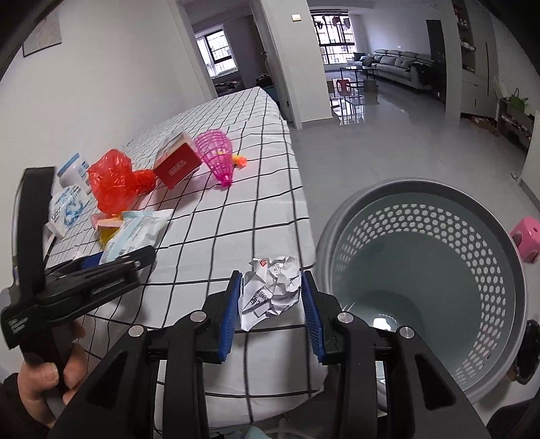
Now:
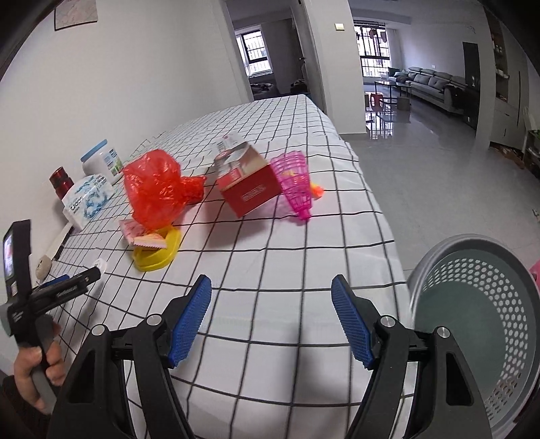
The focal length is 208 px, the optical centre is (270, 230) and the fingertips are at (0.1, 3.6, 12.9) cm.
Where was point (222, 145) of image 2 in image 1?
[168, 139]
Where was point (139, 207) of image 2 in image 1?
[100, 197]
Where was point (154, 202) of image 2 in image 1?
[111, 191]
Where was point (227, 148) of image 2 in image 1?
[169, 140]
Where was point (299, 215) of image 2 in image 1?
[222, 182]
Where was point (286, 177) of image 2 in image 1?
[205, 152]
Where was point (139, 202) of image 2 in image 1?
[101, 193]
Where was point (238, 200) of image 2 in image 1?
[166, 175]
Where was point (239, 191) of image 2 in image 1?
[166, 168]
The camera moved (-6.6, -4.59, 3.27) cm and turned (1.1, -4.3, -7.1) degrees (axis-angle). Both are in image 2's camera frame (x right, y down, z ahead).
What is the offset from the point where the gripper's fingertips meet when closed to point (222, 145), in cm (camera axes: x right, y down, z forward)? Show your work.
Match in image 1: (168, 139)
Lens distortion: too large to triangulate
Depth by eye ≈ 29.8 cm
Right of the camera ≈ -7.6 cm
Down from the camera ≈ -13.2 cm
From the fingertips = (right, down, depth) - fingertips = (-7.6, -13.2, 29.8) - (0.1, 3.6, 12.9) = (-7.7, -16.8, 16.9) cm
Between the fingers? no
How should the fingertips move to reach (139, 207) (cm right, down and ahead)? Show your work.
Match in image 1: (100, 197)
Lens distortion: too large to triangulate
Depth by eye ≈ 20.8 cm
Right of the camera ≈ -15.5 cm
Down from the camera ≈ -2.7 cm
From the fingertips = (right, down, depth) - fingertips = (-15.5, -2.7, 20.8) - (0.1, 3.6, 12.9) = (-15.6, -6.3, 7.9) cm
Between the fingers? no
